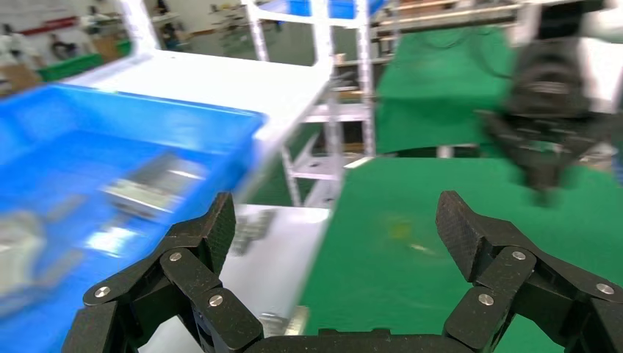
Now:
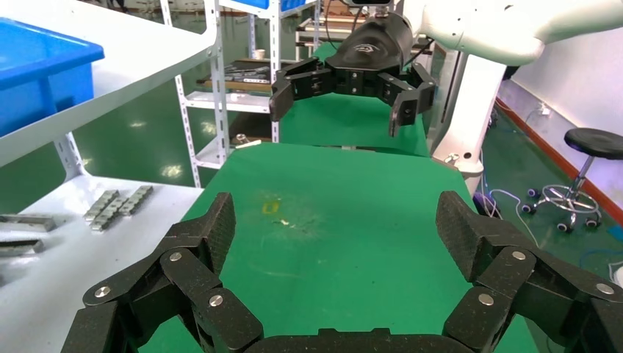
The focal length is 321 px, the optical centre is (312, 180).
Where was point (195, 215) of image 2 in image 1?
[328, 243]
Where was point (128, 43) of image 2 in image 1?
[258, 89]
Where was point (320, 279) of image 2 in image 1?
hidden
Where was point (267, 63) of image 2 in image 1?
[350, 68]
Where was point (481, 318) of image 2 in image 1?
on the gripper
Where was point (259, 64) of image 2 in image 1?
[342, 69]
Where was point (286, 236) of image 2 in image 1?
[427, 263]
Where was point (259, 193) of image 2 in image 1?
[384, 215]
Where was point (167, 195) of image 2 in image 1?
[287, 218]
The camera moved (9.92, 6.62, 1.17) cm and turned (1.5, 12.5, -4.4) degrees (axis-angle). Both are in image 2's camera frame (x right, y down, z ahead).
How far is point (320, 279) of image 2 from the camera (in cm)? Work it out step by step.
Same point in image 1: hidden, so can't triangulate
Estimated depth ≈ 47.1 cm
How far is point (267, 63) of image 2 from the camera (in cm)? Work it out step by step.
Same point in image 1: (350, 68)
Lens distortion: small
Corrected for the turn = (350, 68) rotated by (-1.5, -12.5, 4.4) degrees = (288, 78)
Shift in x = 288 - 267 = 21 px
Pixels from centre = 288 - 312 = -24 px
Depth = (focal length × move right - pixels from centre × move ahead) / shift = (321 × 9.92 - (-24) × 1.17) / 21 = (3184.32 - (-28.08)) / 21 = 3212.4 / 21 = 153.0 cm
